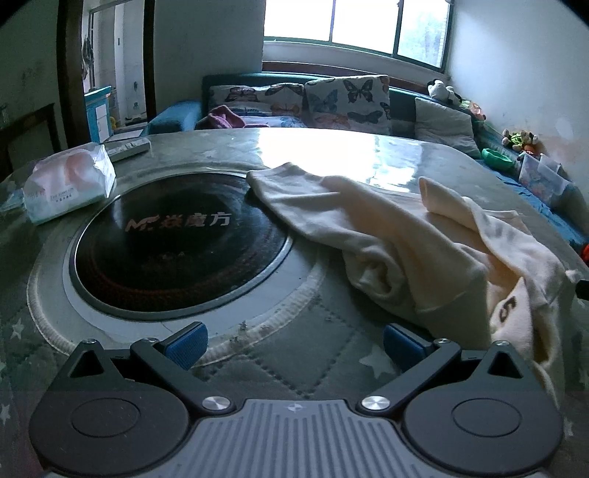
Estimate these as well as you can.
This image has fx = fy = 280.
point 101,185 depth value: 26.3 cm
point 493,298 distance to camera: 18.8 cm
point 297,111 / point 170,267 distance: 176.7 cm
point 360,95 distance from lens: 164.8 cm
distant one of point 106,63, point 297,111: point 106,63
